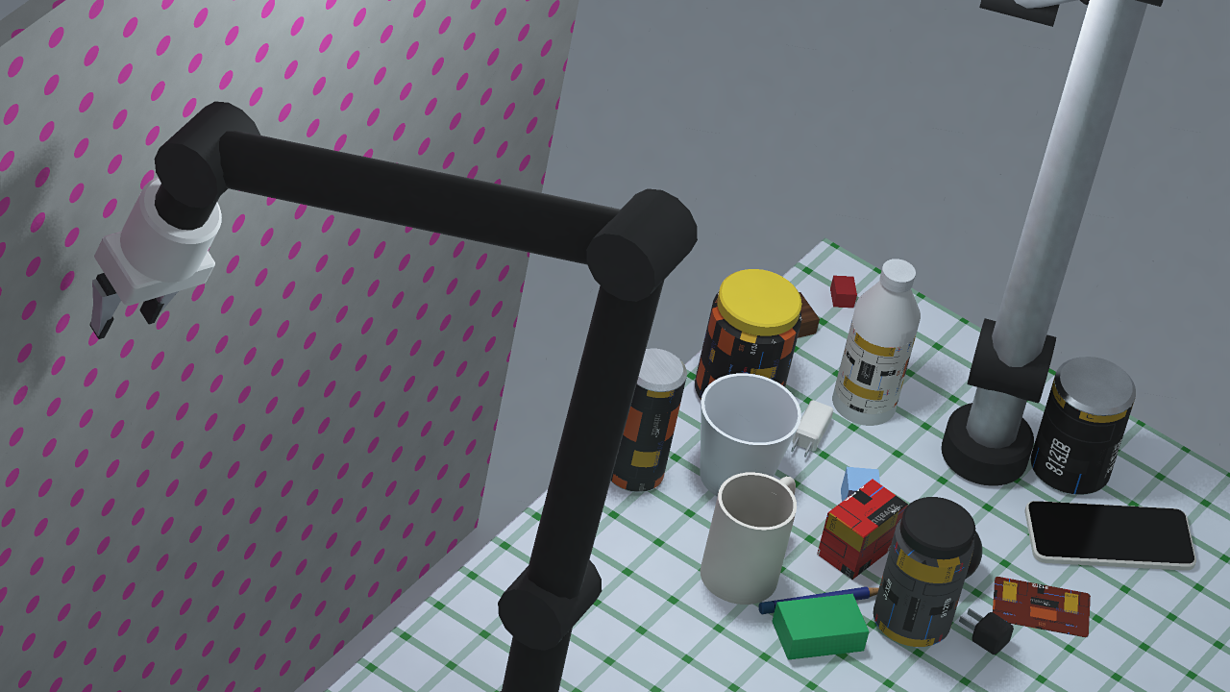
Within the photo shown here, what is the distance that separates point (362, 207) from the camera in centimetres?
383.0

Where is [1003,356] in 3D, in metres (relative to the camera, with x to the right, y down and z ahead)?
(0.342, 0.009, 4.354)

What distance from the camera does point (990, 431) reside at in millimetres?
4418

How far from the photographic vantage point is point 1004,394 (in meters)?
4.39

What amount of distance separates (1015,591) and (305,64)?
2.548 feet

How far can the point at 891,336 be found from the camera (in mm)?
4402

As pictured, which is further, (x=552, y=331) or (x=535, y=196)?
(x=552, y=331)

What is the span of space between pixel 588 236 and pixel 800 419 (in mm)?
757

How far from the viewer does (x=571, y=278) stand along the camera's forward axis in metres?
5.49

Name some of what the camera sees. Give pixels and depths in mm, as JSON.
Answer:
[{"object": "jar", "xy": [750, 329], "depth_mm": 4378}, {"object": "can", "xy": [651, 422], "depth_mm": 4306}]

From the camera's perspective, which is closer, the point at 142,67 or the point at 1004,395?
the point at 142,67

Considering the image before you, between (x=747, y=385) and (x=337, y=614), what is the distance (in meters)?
0.76

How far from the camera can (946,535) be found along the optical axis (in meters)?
4.21

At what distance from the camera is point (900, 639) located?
14.030 ft

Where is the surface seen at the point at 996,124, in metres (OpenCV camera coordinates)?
(0.447, -0.260, 5.799)

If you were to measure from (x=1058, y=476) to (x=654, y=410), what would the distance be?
0.40 meters

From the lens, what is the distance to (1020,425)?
445.9 centimetres

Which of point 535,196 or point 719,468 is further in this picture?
point 719,468
